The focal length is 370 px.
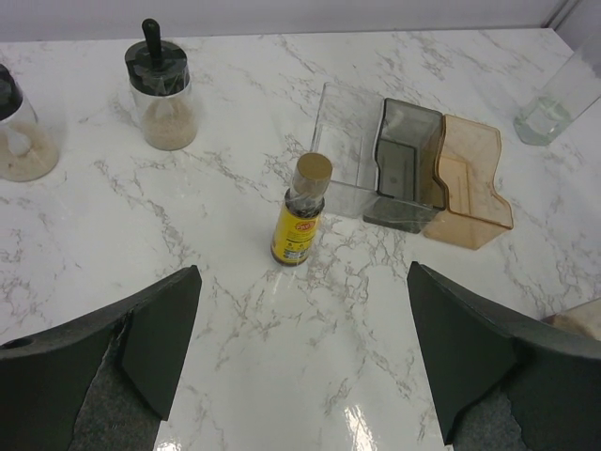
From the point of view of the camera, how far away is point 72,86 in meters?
0.481

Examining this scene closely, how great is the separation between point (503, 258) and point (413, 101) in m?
0.283

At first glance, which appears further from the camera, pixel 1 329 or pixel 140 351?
pixel 1 329

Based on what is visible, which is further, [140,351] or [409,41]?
[409,41]

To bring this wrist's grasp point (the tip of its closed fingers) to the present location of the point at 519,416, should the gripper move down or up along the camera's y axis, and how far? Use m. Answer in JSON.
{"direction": "down", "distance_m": 0.019}

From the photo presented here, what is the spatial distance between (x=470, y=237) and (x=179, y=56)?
386mm

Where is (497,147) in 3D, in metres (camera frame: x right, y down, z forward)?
(0.249, -0.104, 0.475)

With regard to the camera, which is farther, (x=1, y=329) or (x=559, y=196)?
(x=559, y=196)

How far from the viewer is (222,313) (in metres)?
0.371

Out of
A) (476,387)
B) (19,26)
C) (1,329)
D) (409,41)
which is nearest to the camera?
(476,387)

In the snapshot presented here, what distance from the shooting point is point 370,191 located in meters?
0.398

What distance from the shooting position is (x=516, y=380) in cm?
7.2

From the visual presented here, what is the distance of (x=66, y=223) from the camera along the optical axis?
15.29 inches

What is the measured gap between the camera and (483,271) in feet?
1.478

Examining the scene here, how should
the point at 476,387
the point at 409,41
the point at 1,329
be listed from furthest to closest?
the point at 409,41 > the point at 1,329 > the point at 476,387

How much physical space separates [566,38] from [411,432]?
0.903 metres

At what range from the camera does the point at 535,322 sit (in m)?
0.087

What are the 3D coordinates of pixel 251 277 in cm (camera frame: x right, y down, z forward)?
(-5.8, 5.4, 39.5)

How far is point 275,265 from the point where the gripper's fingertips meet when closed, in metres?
0.261

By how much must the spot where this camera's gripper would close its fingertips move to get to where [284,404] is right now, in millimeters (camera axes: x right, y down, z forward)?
(-18, 146, 191)

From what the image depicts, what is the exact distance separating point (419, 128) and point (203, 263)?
0.339m

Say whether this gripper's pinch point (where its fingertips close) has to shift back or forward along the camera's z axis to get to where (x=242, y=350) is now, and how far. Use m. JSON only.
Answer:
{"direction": "forward", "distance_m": 0.207}

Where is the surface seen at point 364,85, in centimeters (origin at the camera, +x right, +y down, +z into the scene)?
(9.5, -22.6, 58.6)

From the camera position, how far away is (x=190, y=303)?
137 mm

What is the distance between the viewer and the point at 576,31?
78.9 centimetres

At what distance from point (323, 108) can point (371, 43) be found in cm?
20.5

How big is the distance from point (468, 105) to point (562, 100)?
0.429 feet
